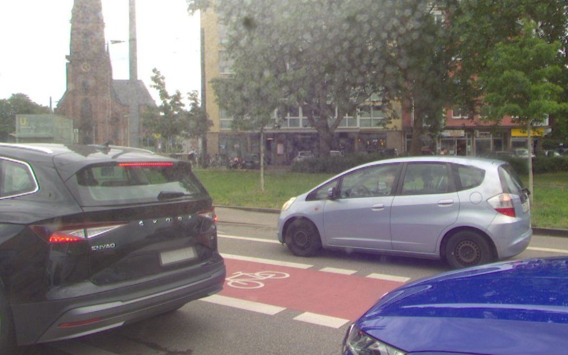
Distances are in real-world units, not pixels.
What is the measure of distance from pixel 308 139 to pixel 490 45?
29.1 metres

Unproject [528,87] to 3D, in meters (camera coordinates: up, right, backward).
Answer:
(2.34, 6.61, -13.31)

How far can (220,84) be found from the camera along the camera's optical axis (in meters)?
41.9

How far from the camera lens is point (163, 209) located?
383 cm

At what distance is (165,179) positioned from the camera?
433 centimetres

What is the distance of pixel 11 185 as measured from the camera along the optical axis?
395cm

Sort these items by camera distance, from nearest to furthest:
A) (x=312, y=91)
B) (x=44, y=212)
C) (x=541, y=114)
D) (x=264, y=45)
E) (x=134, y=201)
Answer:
1. (x=44, y=212)
2. (x=134, y=201)
3. (x=541, y=114)
4. (x=264, y=45)
5. (x=312, y=91)

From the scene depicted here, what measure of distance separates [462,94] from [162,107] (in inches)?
629

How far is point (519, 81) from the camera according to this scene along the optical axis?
12475mm

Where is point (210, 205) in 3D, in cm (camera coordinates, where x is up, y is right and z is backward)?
(-22, -62, -436)

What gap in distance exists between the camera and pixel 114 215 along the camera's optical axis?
356cm

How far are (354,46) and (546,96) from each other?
14163mm

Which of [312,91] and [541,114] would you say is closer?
[541,114]

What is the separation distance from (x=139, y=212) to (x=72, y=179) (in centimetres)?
50

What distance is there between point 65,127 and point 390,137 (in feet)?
97.5

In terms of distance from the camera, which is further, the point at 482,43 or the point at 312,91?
the point at 312,91

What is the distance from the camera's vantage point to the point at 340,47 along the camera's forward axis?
30005mm

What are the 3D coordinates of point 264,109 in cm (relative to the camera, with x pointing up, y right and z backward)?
(235, -69, -1796)

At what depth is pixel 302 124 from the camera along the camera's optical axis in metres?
49.5

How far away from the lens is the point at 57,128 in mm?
39011

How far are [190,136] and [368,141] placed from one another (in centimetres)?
2448

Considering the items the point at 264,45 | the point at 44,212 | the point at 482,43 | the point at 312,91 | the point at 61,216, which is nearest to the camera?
the point at 61,216
